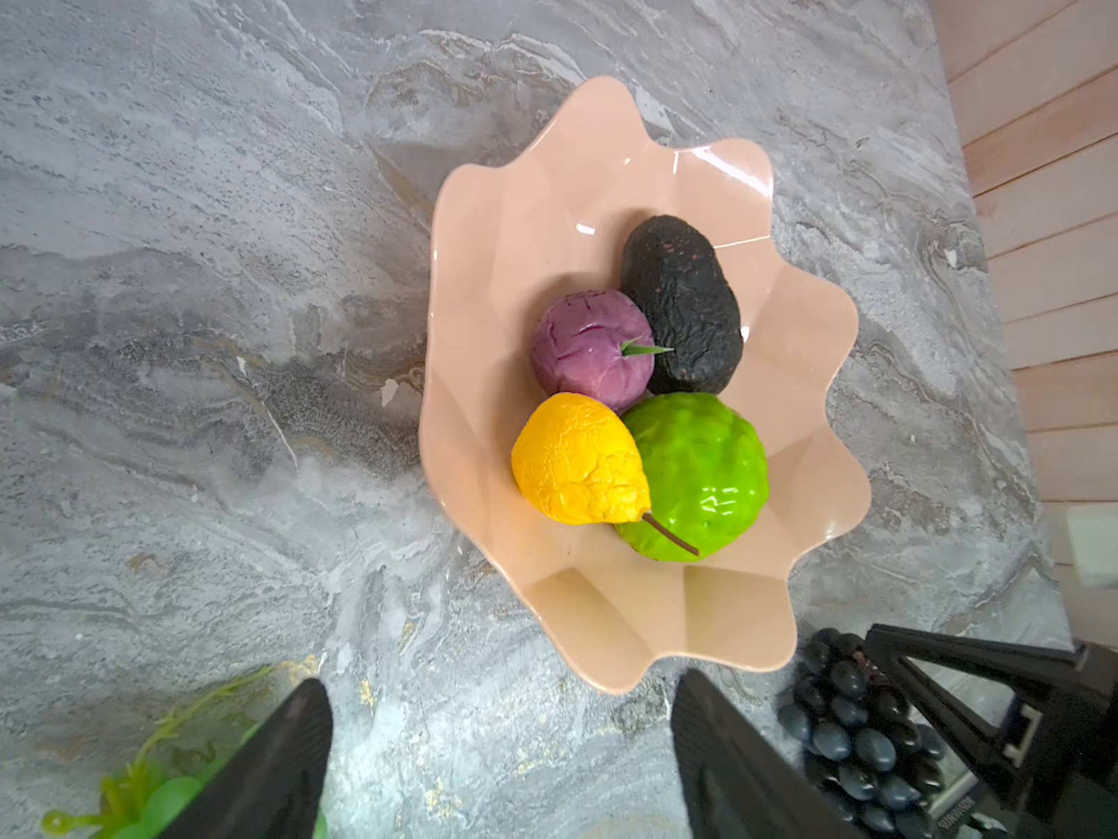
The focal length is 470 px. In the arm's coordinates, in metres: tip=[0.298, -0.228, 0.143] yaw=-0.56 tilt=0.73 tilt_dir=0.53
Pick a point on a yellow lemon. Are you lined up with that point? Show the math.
Yellow lemon: pixel (576, 459)
Going straight down, the gripper lands at: (383, 601)
Offset right in the picture ≈ 0.060 m
Offset up in the picture ≈ 0.054 m
Picture right, in the arm's axes = (cos(yaw), sin(yaw)) = (cos(-0.56), sin(-0.56)) = (0.847, -0.531)
Picture up, in the arm's axes = (-sin(yaw), cos(yaw)) = (0.531, 0.847)
Move = offset right · picture right + offset up · picture up = 0.060 · (0.847, -0.531) + 0.054 · (0.531, 0.847) = (0.079, 0.014) m
Target = tip + move = (0.298, -0.228) + (0.079, 0.014) = (0.377, -0.214) m
Length of the move = √(0.079² + 0.014²) = 0.080 m
Lined up (within 0.02 m)? 0.080 ≥ 0.02, so no
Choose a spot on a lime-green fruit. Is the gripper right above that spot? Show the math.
Lime-green fruit: pixel (694, 469)
Going straight down, the gripper lands at: (383, 601)
Offset right in the picture ≈ 0.115 m
Offset up in the picture ≈ 0.052 m
Picture right, in the arm's axes = (cos(yaw), sin(yaw)) = (cos(-0.56), sin(-0.56)) = (0.847, -0.531)
Picture up, in the arm's axes = (-sin(yaw), cos(yaw)) = (0.531, 0.847)
Move = offset right · picture right + offset up · picture up = 0.115 · (0.847, -0.531) + 0.052 · (0.531, 0.847) = (0.125, -0.017) m
Target = tip + move = (0.298, -0.228) + (0.125, -0.017) = (0.423, -0.245) m
Length of the move = √(0.125² + (-0.017)²) = 0.126 m
Lined up (within 0.02 m)? 0.126 ≥ 0.02, so no
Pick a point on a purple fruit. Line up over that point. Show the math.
Purple fruit: pixel (593, 351)
Going straight down, the gripper lands at: (383, 601)
Offset right in the picture ≈ 0.076 m
Offset up in the picture ≈ 0.099 m
Picture right, in the arm's axes = (cos(yaw), sin(yaw)) = (cos(-0.56), sin(-0.56)) = (0.847, -0.531)
Picture up, in the arm's axes = (-sin(yaw), cos(yaw)) = (0.531, 0.847)
Move = offset right · picture right + offset up · picture up = 0.076 · (0.847, -0.531) + 0.099 · (0.531, 0.847) = (0.117, 0.043) m
Target = tip + move = (0.298, -0.228) + (0.117, 0.043) = (0.415, -0.185) m
Length of the move = √(0.117² + 0.043²) = 0.125 m
Lined up before the move (within 0.02 m)? 0.125 ≥ 0.02, so no
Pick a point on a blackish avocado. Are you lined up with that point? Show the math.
Blackish avocado: pixel (681, 304)
Going straight down, the gripper lands at: (383, 601)
Offset right in the picture ≈ 0.126 m
Offset up in the picture ≈ 0.127 m
Picture right, in the arm's axes = (cos(yaw), sin(yaw)) = (cos(-0.56), sin(-0.56)) = (0.847, -0.531)
Picture up, in the arm's axes = (-sin(yaw), cos(yaw)) = (0.531, 0.847)
Move = offset right · picture right + offset up · picture up = 0.126 · (0.847, -0.531) + 0.127 · (0.531, 0.847) = (0.174, 0.041) m
Target = tip + move = (0.298, -0.228) + (0.174, 0.041) = (0.472, -0.187) m
Length of the move = √(0.174² + 0.041²) = 0.179 m
Lined up (within 0.02 m)? 0.179 ≥ 0.02, so no
